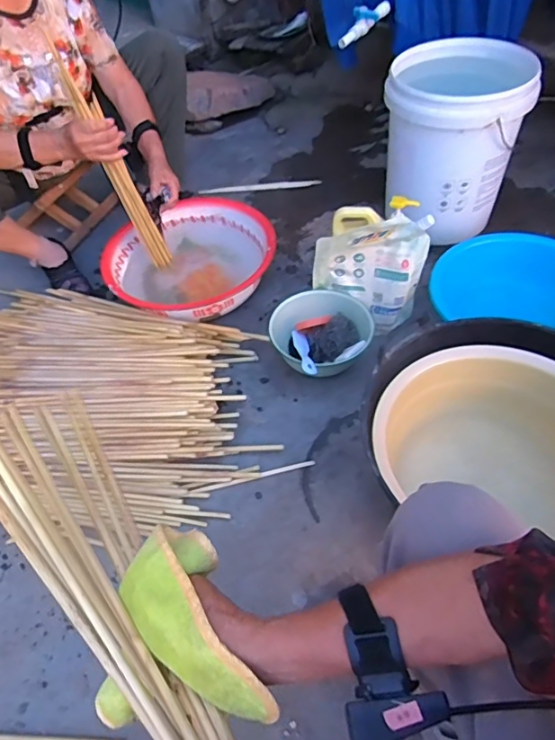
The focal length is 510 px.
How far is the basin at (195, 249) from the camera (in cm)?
120.0
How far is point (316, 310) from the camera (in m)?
0.981
